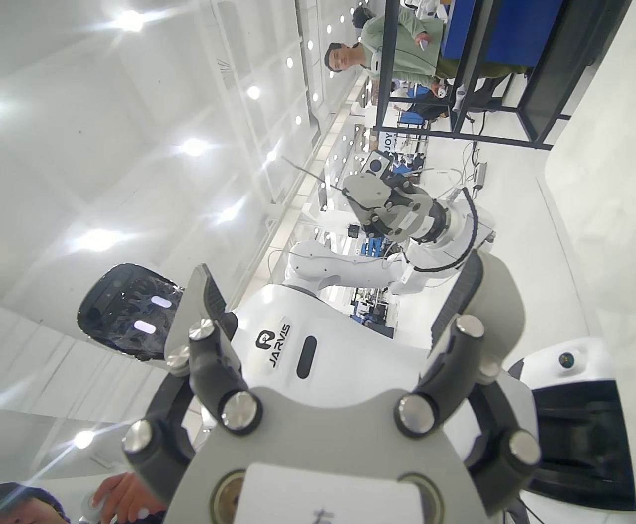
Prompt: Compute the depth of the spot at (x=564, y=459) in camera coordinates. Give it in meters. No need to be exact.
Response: 0.61 m.

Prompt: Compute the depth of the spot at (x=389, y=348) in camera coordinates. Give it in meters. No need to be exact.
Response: 0.47 m.

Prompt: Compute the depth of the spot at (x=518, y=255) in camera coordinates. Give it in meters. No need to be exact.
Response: 1.63 m.

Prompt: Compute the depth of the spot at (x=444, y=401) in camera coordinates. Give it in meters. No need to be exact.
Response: 0.06 m.

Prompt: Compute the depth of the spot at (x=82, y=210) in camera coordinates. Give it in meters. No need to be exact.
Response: 3.07 m.

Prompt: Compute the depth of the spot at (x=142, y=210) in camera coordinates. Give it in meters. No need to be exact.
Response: 3.71 m.

